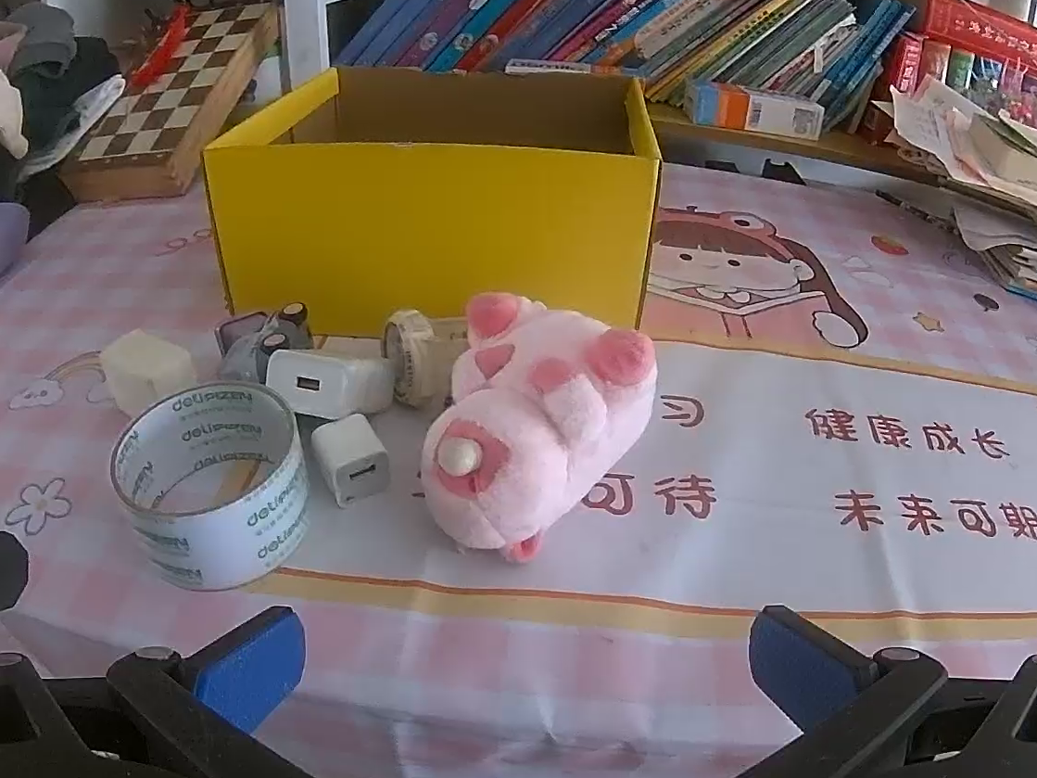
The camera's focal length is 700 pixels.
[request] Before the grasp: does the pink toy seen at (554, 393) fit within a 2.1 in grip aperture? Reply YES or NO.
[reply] NO
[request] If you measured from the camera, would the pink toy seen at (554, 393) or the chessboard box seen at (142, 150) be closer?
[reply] Closer: the pink toy
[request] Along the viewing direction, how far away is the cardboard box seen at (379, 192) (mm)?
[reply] 327 mm from the camera.
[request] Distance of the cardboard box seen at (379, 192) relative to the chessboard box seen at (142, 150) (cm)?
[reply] Roughly 38.2 cm in a straight line.
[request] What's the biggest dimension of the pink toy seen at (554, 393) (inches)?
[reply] Probably 3.8 in.
